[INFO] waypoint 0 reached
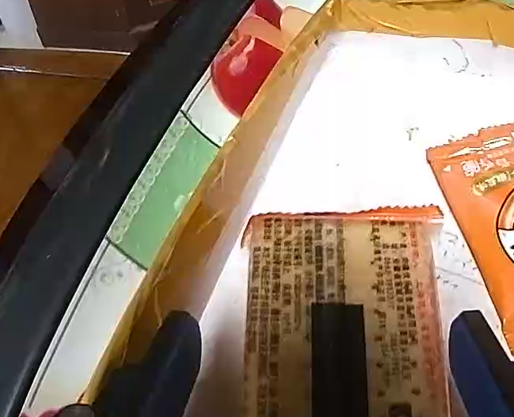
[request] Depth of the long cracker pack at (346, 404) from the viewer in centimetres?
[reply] 11.2cm
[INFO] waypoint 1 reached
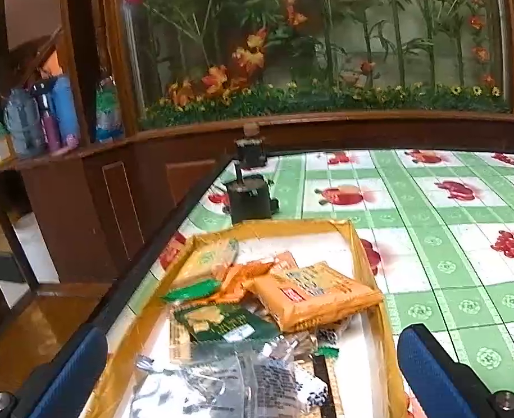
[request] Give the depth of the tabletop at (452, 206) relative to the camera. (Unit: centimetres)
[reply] 47.5cm
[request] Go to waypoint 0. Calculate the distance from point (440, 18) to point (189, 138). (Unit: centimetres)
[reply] 11.7cm
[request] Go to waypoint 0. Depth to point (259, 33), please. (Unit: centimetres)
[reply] 21.7cm
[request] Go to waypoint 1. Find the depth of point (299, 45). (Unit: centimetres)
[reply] 132.4cm
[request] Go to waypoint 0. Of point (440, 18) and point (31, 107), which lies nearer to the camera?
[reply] Point (440, 18)
